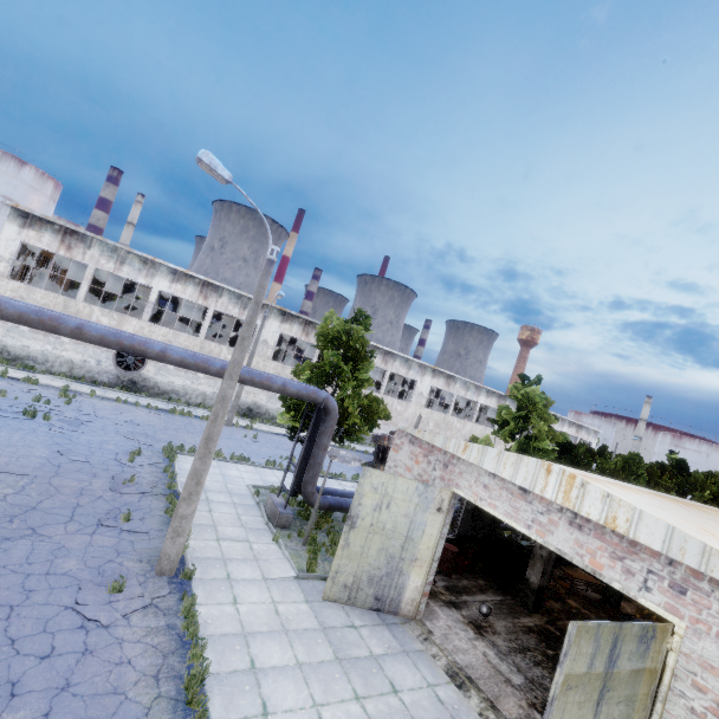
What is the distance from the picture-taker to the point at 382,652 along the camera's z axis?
9371 mm

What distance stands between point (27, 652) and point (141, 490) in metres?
7.52

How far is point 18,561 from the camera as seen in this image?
8.66 meters

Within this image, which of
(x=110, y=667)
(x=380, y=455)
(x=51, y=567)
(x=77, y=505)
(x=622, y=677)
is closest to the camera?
(x=622, y=677)

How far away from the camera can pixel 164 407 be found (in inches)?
1082

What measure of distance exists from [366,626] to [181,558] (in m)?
5.40

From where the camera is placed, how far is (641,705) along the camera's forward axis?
611 centimetres

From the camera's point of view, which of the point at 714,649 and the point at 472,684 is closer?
the point at 714,649

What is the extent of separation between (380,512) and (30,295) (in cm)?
2799

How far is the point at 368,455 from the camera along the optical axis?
33.6 m

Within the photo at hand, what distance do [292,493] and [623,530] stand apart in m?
13.2

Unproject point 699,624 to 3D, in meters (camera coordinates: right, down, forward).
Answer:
(5.55, 4.35, 6.07)

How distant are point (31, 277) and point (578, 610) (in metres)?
43.7

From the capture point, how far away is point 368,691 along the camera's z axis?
26.4 ft

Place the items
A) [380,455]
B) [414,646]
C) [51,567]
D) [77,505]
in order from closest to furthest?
[51,567] < [414,646] < [77,505] < [380,455]

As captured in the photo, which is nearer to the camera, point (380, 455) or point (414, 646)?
point (414, 646)

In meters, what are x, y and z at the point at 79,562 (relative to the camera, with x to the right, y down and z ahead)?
(-6.72, 4.91, 9.22)

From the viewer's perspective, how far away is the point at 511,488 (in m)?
9.58

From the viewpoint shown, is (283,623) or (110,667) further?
(283,623)

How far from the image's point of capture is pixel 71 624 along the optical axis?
24.4 feet

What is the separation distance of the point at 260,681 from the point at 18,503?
8.64 m

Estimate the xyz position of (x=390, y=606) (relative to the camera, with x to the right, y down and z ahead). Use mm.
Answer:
(913, 7098, 10819)

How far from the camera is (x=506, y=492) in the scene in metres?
9.67
